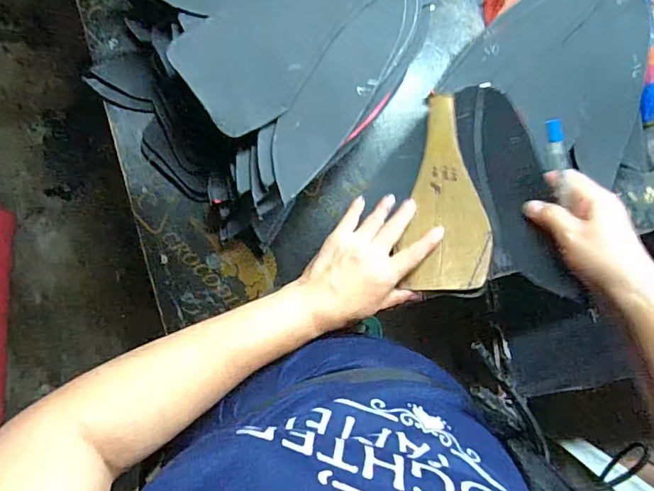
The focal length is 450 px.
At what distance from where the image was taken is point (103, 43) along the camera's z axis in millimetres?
463

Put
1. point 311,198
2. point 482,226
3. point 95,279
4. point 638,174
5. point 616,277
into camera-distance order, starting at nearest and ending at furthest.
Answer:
point 616,277
point 482,226
point 311,198
point 638,174
point 95,279

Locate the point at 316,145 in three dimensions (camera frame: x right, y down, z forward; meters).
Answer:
(-0.010, -0.088, 0.402)

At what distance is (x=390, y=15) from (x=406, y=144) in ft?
0.461

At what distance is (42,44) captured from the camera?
1.118m

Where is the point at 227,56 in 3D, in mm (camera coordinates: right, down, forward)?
(-85, -160, 385)

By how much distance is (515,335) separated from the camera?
729 millimetres

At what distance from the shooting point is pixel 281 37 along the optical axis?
398 millimetres

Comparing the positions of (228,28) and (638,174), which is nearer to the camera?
(228,28)

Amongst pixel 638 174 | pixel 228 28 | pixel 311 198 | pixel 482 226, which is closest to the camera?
pixel 228 28

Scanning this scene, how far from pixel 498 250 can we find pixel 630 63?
285 mm

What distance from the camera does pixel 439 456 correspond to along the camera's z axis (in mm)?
291

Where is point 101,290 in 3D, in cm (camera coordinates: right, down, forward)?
(-58.8, 11.8, 118.5)

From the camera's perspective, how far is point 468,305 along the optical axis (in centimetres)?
77.7

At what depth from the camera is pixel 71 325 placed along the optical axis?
1143 millimetres

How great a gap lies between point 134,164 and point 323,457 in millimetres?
355

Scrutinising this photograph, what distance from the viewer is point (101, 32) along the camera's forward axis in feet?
1.526

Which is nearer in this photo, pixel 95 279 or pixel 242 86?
pixel 242 86

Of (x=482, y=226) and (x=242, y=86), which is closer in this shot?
(x=242, y=86)

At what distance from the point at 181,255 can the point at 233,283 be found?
60mm

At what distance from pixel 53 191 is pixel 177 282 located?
0.886 metres

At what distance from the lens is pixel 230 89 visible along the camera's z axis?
1.260ft

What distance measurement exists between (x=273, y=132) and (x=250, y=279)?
16.1 centimetres
